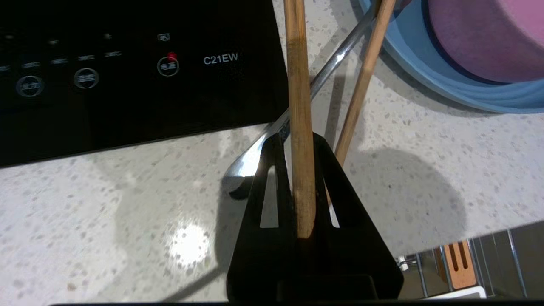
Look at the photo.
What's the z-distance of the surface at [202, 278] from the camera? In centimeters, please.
16.5
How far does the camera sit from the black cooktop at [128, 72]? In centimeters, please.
17.1
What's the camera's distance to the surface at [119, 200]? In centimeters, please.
16.7
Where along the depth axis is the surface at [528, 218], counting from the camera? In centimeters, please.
18.2
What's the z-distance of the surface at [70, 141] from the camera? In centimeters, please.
16.5
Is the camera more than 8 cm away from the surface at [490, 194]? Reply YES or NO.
YES
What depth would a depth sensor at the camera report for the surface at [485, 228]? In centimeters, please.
18.0
